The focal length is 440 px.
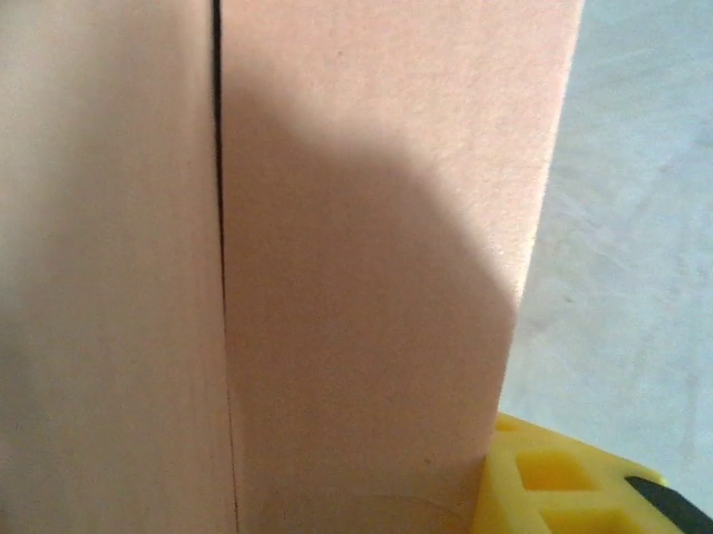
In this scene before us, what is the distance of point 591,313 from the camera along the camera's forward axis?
14.6 cm

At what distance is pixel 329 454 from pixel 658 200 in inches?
5.20

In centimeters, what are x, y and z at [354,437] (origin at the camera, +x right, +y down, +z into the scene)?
(0.1, 2.5, 6.4)

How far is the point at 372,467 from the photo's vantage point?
66 mm

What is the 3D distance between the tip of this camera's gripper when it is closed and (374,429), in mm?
31

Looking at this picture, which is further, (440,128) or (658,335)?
(658,335)

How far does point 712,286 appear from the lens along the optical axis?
131mm

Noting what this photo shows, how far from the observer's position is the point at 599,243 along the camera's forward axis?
0.144 m

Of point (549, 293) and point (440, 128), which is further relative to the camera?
point (549, 293)

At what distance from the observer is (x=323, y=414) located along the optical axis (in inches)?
2.50

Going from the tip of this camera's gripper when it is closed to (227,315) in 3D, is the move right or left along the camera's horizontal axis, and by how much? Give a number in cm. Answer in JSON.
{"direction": "left", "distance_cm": 1.7}

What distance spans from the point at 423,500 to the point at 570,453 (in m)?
0.024

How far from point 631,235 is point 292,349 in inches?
5.05

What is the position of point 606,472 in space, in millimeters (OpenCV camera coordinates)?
(38, 30, 64)

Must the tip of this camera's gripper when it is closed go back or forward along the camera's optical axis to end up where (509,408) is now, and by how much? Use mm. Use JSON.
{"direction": "forward", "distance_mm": 65}

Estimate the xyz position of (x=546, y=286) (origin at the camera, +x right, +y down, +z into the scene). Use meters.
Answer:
(0.068, 0.006, 0.151)

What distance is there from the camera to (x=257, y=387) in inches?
2.46

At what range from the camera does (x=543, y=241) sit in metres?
0.151

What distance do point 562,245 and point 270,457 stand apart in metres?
0.124

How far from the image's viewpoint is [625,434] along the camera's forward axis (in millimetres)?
142

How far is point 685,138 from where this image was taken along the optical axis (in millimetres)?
133

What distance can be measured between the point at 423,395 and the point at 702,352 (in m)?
0.120

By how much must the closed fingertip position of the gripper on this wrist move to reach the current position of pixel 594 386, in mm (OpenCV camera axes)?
(81, 5, 53)
